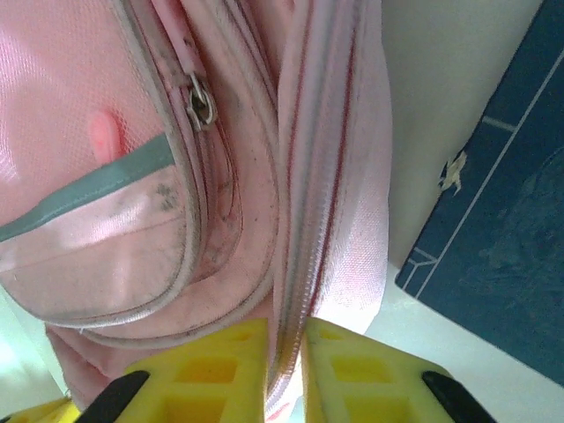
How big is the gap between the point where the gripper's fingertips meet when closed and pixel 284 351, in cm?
0.7

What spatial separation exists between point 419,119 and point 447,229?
3.9 cm

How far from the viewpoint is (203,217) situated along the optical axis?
0.415 ft

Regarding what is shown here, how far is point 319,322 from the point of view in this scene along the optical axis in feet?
0.282

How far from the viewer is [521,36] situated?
9.4cm

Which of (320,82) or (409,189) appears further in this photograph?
(409,189)

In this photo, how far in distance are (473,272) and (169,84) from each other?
0.120 metres

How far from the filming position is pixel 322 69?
8.8 centimetres

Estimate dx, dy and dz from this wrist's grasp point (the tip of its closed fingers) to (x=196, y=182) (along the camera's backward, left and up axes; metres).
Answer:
(-0.026, 0.031, 0.044)

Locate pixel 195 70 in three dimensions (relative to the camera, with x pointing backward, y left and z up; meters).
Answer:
(-0.113, 0.028, 0.046)

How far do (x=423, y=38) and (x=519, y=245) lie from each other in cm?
7.1

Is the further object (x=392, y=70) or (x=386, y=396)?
(x=392, y=70)

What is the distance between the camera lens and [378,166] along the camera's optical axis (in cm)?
11.5

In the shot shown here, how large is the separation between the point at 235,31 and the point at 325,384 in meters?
0.102

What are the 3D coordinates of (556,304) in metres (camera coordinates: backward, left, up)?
(-0.106, -0.086, -0.029)

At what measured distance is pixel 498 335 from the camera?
12.0cm

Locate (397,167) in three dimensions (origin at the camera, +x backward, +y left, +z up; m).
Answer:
(-0.126, -0.043, 0.015)

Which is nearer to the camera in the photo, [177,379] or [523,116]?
[177,379]

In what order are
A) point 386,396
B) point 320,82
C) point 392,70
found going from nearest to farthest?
point 386,396, point 320,82, point 392,70

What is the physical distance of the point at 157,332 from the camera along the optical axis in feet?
0.541

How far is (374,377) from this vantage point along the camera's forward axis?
0.071 meters

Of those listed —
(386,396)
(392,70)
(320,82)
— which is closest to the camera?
(386,396)

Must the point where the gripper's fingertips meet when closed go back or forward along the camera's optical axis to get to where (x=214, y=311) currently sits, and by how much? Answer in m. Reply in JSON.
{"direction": "forward", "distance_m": 0.054}

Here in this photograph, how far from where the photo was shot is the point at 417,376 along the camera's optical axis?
6.2 centimetres

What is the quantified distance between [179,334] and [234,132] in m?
0.096

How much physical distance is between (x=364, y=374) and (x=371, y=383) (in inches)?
0.50

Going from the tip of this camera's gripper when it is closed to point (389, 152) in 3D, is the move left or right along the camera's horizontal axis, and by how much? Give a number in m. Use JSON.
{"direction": "right", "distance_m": 0.037}
